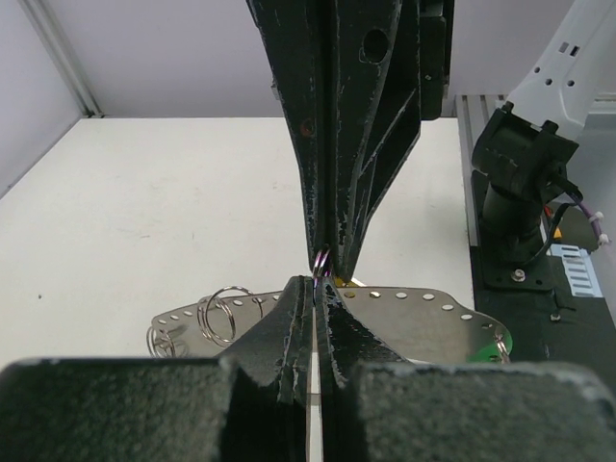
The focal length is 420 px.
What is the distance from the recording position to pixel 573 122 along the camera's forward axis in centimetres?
37.1

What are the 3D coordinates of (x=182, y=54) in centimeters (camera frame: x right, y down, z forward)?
(-21.9, -30.9, 73.5)

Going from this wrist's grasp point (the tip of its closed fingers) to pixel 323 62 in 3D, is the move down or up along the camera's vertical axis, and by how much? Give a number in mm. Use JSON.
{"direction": "up", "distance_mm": 74}

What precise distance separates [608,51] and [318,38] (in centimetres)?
34.1

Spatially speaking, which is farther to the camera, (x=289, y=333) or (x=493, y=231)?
(x=493, y=231)

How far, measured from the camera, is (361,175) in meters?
0.155

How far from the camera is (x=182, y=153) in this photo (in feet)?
2.234

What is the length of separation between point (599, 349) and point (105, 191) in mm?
656

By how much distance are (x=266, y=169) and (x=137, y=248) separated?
0.210 m

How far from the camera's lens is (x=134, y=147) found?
712mm

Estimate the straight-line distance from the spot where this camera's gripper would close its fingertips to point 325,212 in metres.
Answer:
0.026

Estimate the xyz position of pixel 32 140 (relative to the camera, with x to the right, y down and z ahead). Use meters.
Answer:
(-0.451, -0.149, 0.691)

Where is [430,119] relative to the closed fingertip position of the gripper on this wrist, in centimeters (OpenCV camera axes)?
(5.2, -6.9, 3.5)

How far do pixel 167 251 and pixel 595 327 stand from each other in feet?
1.583

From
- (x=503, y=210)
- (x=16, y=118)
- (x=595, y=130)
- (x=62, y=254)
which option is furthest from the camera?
(x=16, y=118)

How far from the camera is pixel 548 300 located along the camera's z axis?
1.387 feet

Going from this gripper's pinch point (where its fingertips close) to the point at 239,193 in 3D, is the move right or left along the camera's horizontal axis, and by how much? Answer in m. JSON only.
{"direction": "left", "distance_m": 0.099}

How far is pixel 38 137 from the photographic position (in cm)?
70.1

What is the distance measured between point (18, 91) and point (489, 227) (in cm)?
72.4

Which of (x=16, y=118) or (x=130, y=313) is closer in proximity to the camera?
(x=130, y=313)

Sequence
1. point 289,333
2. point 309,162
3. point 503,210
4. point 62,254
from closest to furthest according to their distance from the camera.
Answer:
point 289,333
point 309,162
point 503,210
point 62,254

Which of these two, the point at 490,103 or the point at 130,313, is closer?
the point at 130,313

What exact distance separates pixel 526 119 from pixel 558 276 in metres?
0.174

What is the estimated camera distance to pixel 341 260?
15.4cm

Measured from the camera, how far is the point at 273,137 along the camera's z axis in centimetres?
68.3

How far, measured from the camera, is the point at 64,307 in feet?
1.623

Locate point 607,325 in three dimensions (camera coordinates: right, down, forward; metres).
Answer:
(0.293, 0.093, 0.396)
